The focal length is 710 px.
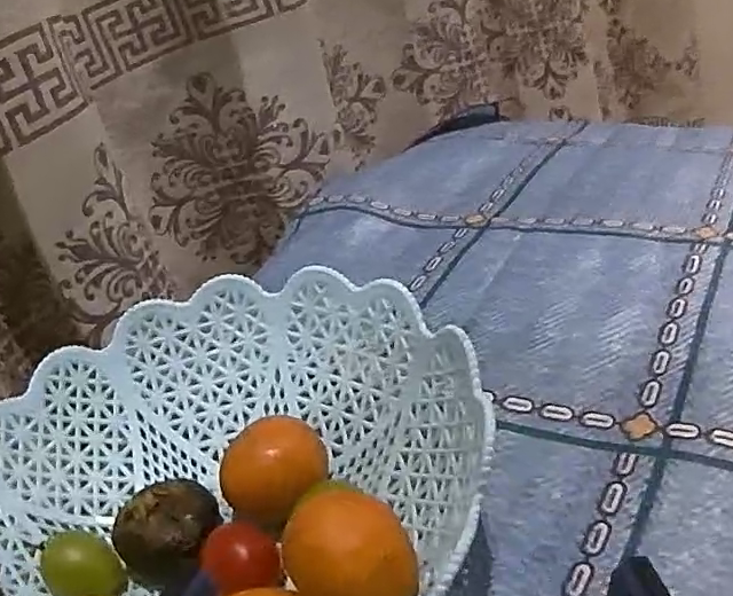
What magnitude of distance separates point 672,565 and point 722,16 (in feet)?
3.234

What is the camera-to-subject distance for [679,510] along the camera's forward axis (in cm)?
19.8

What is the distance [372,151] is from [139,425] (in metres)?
0.372

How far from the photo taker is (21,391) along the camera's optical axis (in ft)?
1.196

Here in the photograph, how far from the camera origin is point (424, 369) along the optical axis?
0.762 feet

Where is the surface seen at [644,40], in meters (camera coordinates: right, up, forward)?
(0.407, 0.399, 0.956)

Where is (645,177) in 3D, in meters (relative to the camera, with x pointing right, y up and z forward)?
(0.159, 0.073, 0.381)

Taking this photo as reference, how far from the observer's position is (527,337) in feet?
0.947

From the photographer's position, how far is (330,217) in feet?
1.389

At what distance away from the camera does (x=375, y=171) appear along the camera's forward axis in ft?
1.509

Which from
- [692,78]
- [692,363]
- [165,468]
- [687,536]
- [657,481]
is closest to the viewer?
[687,536]

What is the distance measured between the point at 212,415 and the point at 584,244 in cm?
19.1

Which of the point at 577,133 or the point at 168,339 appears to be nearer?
the point at 168,339

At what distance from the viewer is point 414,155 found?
47.7 centimetres

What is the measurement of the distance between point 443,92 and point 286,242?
9.80 inches

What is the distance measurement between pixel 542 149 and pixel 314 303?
24.5cm

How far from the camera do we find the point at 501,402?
10.37 inches

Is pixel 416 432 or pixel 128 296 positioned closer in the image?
pixel 416 432

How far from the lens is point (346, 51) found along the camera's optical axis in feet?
1.814

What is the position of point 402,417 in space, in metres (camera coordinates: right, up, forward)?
(0.012, -0.041, 0.240)

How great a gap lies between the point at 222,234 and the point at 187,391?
0.206 meters

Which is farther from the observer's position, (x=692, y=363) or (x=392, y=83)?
(x=392, y=83)

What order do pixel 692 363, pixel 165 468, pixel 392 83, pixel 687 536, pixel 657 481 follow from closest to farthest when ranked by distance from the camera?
pixel 687 536 → pixel 657 481 → pixel 692 363 → pixel 165 468 → pixel 392 83
